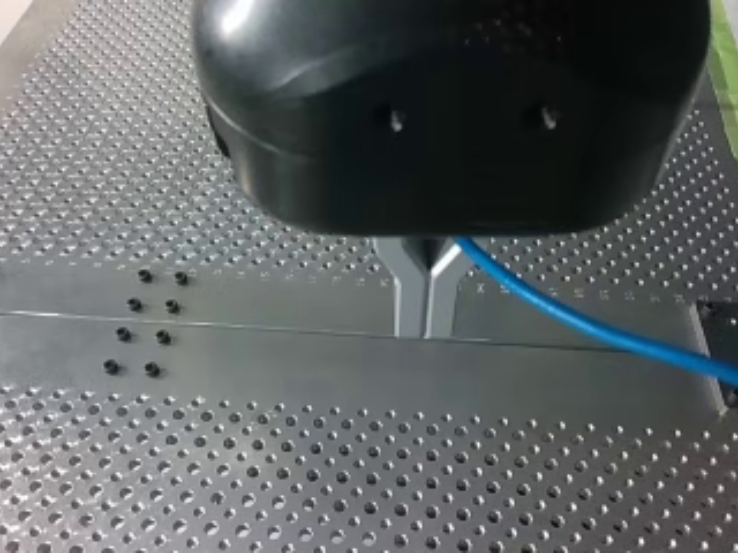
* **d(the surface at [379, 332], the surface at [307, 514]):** 0.154 metres
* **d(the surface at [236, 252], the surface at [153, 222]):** 0.085 metres
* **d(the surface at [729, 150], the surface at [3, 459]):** 0.689 metres
